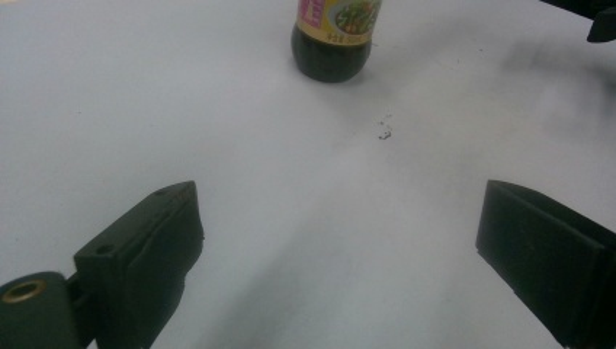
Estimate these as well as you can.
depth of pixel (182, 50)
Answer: Depth: 26.8 centimeters.
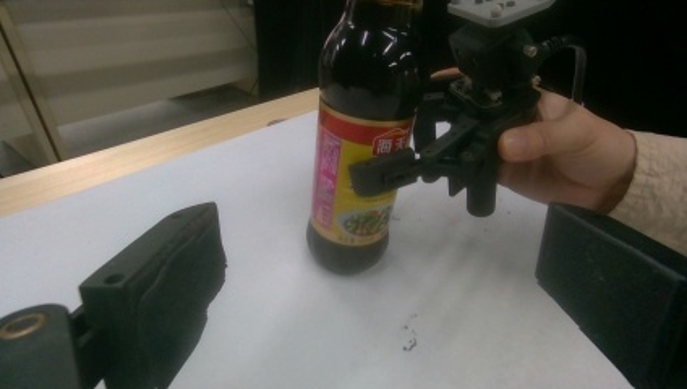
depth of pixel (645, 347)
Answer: Depth: 6.6 centimeters.
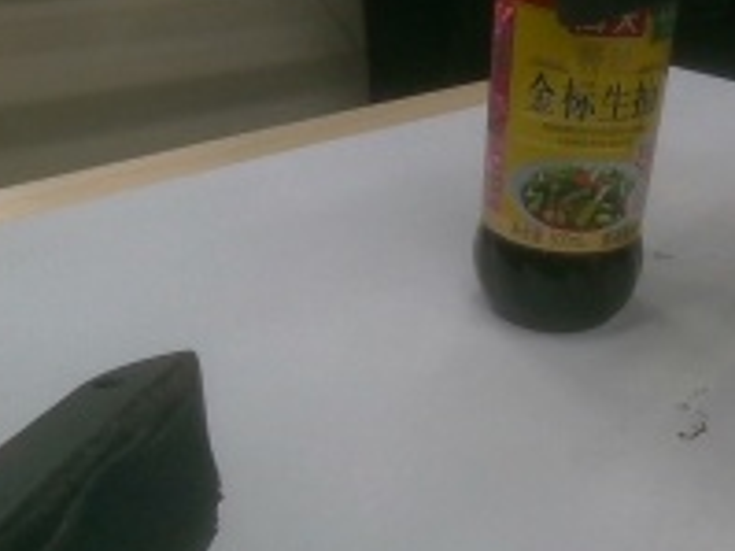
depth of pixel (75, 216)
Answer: Depth: 41.3 centimeters.
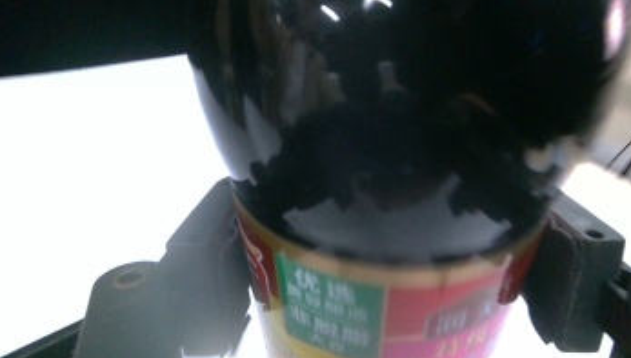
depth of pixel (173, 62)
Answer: Depth: 41.8 centimeters.
